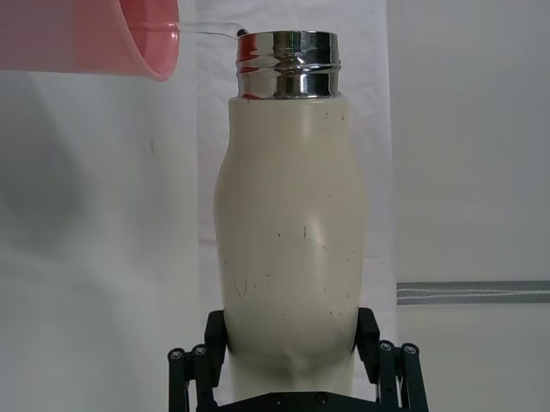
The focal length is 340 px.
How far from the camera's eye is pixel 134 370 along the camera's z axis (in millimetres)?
286

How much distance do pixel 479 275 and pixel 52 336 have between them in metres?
0.81

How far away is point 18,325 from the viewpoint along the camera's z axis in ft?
0.55

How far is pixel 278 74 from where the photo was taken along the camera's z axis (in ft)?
0.38

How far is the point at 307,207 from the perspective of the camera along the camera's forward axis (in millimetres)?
125

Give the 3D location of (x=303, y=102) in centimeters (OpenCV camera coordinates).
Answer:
(0.9, -3.8, 11.7)

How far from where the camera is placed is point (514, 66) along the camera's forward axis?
2.419 feet

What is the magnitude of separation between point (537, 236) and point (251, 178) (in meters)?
0.86

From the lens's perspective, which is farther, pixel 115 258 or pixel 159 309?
pixel 159 309

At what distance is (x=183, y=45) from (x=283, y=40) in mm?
390

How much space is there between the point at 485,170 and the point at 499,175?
0.03m

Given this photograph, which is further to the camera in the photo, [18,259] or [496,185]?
[496,185]

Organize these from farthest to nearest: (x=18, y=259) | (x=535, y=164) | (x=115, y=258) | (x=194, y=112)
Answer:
(x=535, y=164) > (x=194, y=112) > (x=115, y=258) > (x=18, y=259)

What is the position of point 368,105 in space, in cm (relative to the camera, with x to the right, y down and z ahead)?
(14.9, -17.6, 55.7)

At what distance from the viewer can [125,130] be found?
0.929 ft

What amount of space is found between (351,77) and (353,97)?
0.109 feet

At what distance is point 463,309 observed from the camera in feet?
2.49

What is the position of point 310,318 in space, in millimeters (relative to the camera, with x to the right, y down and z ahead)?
(14, 44, 140)

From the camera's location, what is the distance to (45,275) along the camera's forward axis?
187 mm

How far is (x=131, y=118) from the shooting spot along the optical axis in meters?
0.29

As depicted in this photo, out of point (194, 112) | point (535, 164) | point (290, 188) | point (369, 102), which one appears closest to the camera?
point (290, 188)

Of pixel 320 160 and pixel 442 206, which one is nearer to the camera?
pixel 320 160

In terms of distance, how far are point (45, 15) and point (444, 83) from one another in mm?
814
